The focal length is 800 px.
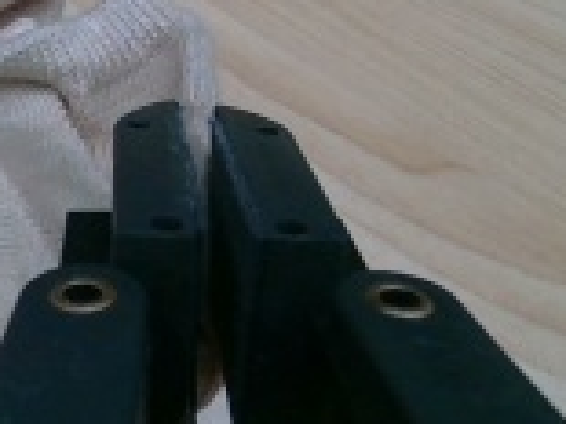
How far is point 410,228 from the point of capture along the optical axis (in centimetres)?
20.4

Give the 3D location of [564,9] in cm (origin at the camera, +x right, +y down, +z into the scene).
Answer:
(8.8, -6.6, 27.1)

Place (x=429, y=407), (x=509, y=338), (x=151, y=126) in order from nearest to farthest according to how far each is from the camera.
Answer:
(x=429, y=407) → (x=151, y=126) → (x=509, y=338)

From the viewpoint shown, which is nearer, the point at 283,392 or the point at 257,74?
the point at 283,392

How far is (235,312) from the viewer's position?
0.081 meters

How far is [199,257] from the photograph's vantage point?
76 millimetres

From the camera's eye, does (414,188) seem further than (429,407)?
Yes

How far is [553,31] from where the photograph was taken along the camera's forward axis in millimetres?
263

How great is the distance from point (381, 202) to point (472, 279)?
0.027 m

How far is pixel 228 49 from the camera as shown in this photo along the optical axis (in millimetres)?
226

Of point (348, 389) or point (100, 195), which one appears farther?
point (100, 195)

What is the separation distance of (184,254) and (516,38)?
20.6 cm

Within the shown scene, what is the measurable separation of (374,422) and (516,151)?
0.570 ft

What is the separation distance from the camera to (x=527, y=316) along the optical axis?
0.647 feet

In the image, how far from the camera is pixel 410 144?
220 millimetres

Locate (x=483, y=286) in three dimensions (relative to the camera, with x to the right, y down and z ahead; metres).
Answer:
(0.045, 0.017, 0.199)

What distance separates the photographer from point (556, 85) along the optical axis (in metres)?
0.247

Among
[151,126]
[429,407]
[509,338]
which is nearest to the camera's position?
[429,407]

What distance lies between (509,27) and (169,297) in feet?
0.689

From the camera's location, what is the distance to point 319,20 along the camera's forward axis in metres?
0.242

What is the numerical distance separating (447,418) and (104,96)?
0.057 metres

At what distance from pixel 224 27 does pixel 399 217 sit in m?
0.076

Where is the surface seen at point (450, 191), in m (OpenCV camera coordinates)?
(0.041, -0.006, 0.214)
